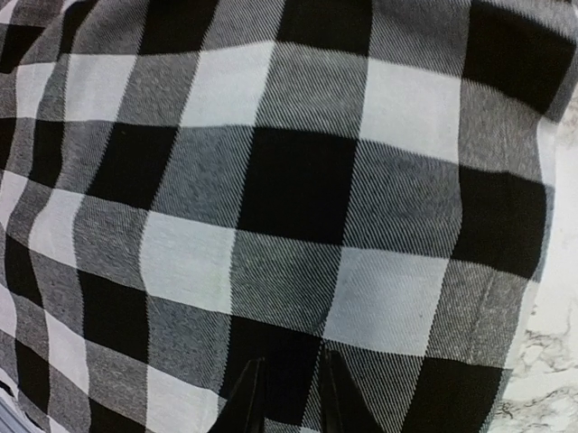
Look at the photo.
[request] depth from camera for pixel <338, 419>
Answer in metres.
[reply] Approx. 0.064m
[request] What's the distance from my viewpoint to pixel <433, 129>? Answer in metres.
[reply] Approx. 0.104m
[request] Camera distance of pixel <407, 278>? Answer in metres.
[reply] Approx. 0.100m
[request] Please tell me the depth of pixel <514, 141> as seen from the camera. Answer in metres.
[reply] Approx. 0.097m
[request] Tell me how far into the scene pixel <399, 384> sits, measured from the camera. Answer in metres.
[reply] Approx. 0.098m
